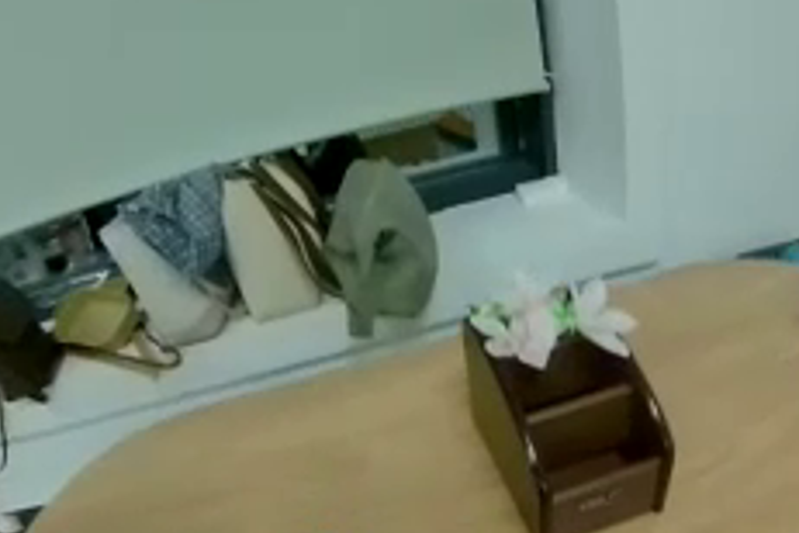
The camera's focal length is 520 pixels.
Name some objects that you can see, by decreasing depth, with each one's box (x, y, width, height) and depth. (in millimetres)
- cream handbag: [221, 173, 101, 149]; 843 mm
- green-gray bag: [325, 159, 114, 177]; 766 mm
- white flower: [470, 273, 90, 97]; 371 mm
- white flower: [571, 280, 65, 76]; 361 mm

